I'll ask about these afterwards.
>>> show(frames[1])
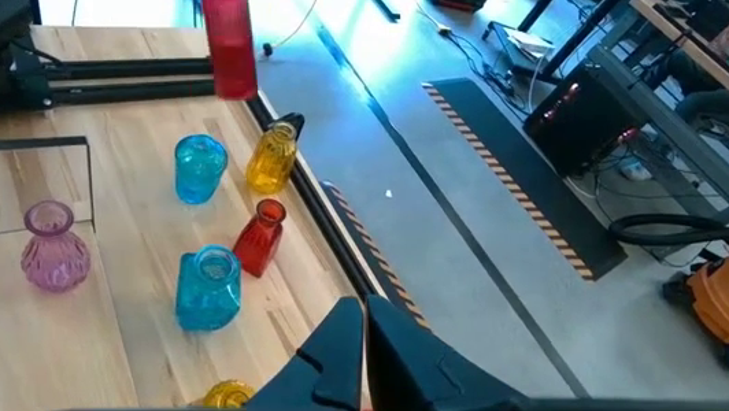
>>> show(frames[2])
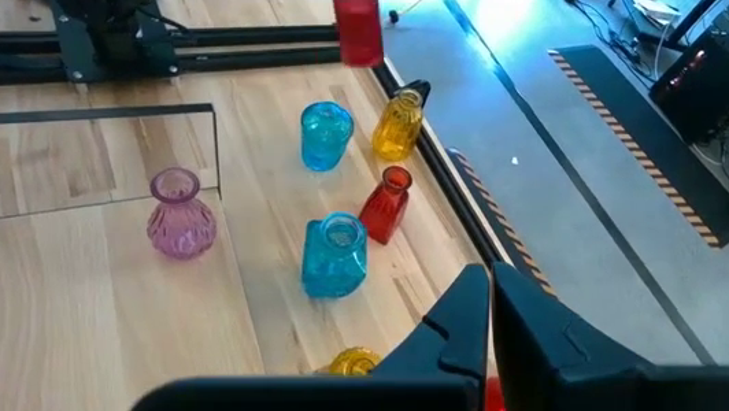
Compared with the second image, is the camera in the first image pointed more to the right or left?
Right.
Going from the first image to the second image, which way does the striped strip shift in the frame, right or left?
Right.
